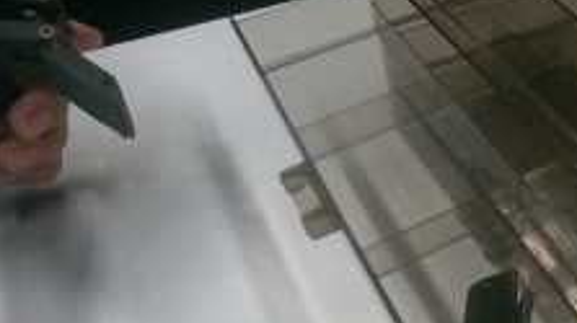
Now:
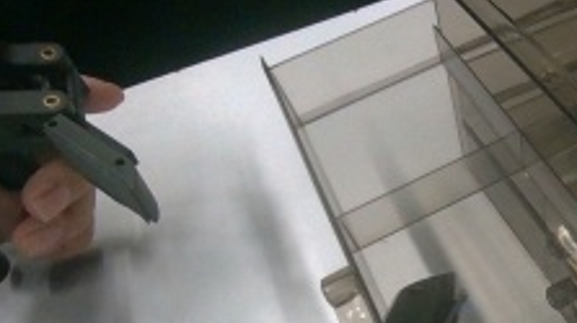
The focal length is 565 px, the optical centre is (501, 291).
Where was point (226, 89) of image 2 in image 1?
[180, 57]
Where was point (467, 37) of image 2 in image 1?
[400, 12]
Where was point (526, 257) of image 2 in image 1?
[445, 197]
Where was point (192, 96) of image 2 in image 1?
[149, 62]
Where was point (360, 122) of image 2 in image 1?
[310, 76]
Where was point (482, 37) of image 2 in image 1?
[413, 13]
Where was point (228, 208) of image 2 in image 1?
[186, 154]
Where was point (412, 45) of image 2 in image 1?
[353, 16]
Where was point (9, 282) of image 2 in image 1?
out of view
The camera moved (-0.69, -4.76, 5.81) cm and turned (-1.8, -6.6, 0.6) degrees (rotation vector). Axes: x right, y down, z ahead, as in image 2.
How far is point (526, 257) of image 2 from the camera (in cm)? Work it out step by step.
Match in image 1: (445, 197)
Lens distortion: small
Without the rotation = (445, 197) rotated by (1.8, 6.6, -0.6) degrees = (509, 179)
Disparity in y = 179 - 257 = -78 px
Pixels from centre = 179 - 291 = -112 px
Depth = (focal length · move down - pixels from centre · move ahead) / disparity = (565 · (-4.76) - (-112) · 5.81) / (-78) = (-2689.4 - (-650.72)) / (-78) = -2038.68 / (-78) = 26.1 cm
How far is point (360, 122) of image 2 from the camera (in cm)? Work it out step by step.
Match in image 1: (310, 76)
Lens distortion: small
Without the rotation = (310, 76) rotated by (1.8, 6.6, -0.6) degrees = (376, 64)
Disparity in y = 64 - 122 = -58 px
Pixels from centre = 64 - 291 = -227 px
Depth = (focal length · move down - pixels from centre · move ahead) / disparity = (565 · (-4.76) - (-227) · 5.81) / (-58) = (-2689.4 - (-1318.87)) / (-58) = -1370.53 / (-58) = 23.6 cm
